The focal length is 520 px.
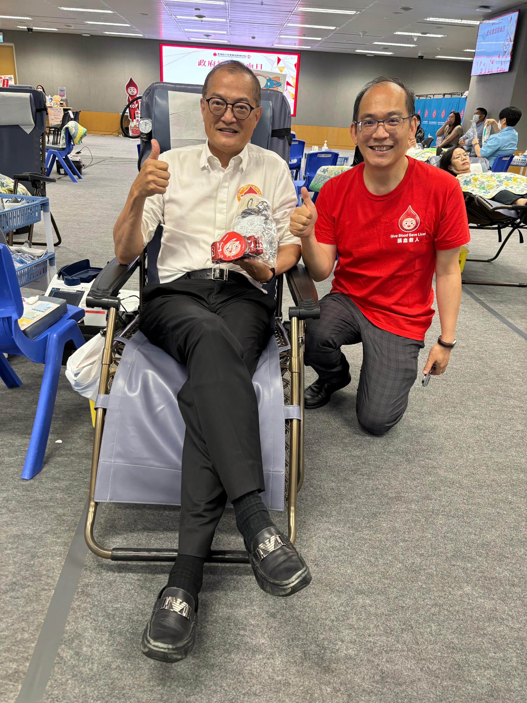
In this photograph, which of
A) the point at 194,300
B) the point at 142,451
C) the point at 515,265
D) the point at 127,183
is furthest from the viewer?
the point at 127,183

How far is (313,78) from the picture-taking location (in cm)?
1867

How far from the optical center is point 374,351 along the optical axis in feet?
6.53

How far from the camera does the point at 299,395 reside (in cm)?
145

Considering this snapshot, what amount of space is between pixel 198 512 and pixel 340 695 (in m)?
0.48

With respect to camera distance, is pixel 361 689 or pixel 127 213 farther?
pixel 127 213

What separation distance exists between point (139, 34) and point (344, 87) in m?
7.21

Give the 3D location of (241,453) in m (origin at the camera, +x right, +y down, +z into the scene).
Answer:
(-0.05, 0.23, 1.21)

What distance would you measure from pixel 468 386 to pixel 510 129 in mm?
5387

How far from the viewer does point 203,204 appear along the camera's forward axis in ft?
5.74

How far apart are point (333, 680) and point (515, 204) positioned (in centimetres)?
368

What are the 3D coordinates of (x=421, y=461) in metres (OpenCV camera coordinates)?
(0.59, 0.41, 1.95)

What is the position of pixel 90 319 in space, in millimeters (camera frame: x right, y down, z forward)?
(-723, -132, 2191)

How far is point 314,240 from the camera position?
5.67ft

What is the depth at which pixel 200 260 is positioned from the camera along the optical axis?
1.73 m

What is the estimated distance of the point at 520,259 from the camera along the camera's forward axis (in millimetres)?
5141

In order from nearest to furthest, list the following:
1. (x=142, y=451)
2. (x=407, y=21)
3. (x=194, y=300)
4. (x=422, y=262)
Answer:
1. (x=142, y=451)
2. (x=194, y=300)
3. (x=422, y=262)
4. (x=407, y=21)

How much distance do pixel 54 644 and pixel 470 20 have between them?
13465 millimetres

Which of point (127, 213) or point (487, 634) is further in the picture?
point (127, 213)

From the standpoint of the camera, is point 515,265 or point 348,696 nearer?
point 348,696

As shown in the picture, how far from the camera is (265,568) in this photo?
1.11 m

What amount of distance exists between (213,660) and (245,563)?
0.79ft

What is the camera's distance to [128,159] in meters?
11.1
